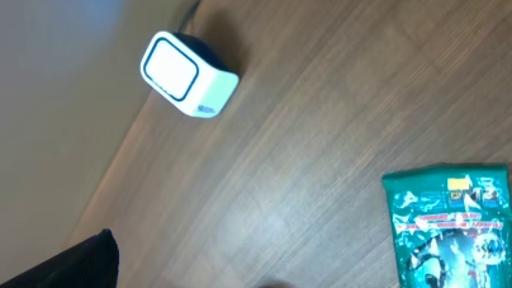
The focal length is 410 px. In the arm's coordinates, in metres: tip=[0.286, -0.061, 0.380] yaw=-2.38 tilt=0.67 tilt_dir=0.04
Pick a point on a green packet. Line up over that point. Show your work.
Green packet: pixel (448, 199)
Where the gripper would land: (509, 138)
Error right in the picture ~ -0.061 m
Error up in the picture ~ -0.069 m
Picture right, in the arm's axes = (cos(yaw), sin(yaw)) = (cos(-2.38), sin(-2.38)) = (-0.724, -0.690)
Picture up, in the arm's axes = (-sin(yaw), cos(yaw)) = (0.690, -0.724)
Move = error right * picture right + error up * picture up = -0.061 * (-0.724, -0.690) + (-0.069) * (0.690, -0.724) = (-0.003, 0.092) m
New position = tip + move = (0.286, -0.061) + (-0.003, 0.092) = (0.283, 0.031) m
Distance to move = sqrt((-0.003)**2 + 0.092**2) = 0.092 m
Lined up already (within 0.02 m)? 0.092 >= 0.02, so no
